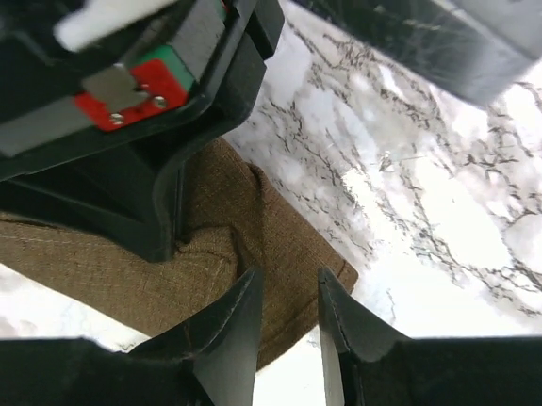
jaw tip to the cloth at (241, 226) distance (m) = 0.039
